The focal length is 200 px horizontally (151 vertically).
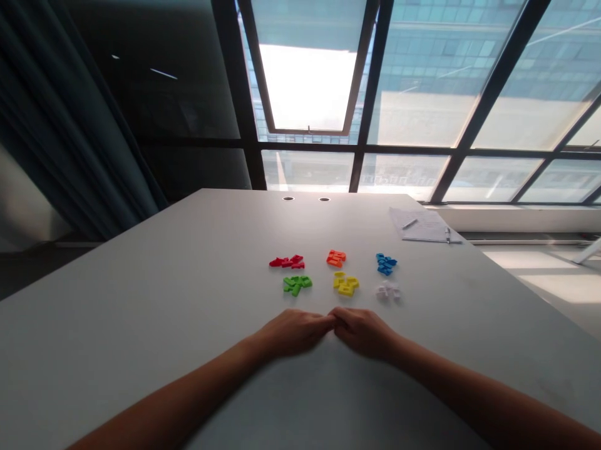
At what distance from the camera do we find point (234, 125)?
141.7cm

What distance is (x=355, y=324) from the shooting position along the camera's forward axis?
331 millimetres

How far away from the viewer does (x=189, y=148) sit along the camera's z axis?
1.539 metres

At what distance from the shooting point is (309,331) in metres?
0.345

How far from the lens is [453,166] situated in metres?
1.420

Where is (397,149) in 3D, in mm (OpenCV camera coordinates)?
(794, -817, 1501)

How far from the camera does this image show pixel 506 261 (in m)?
1.402

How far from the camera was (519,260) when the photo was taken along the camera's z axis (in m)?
1.414

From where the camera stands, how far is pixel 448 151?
1463 millimetres

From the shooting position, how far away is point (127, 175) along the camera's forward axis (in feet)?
4.888

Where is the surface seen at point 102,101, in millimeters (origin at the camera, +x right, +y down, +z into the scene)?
(-1095, -925, 1238)

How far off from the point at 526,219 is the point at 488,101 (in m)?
1.472

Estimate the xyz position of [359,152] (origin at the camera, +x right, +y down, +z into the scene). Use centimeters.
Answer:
(46.1, -75.0, 145.7)

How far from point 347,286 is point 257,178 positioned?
57.63 inches
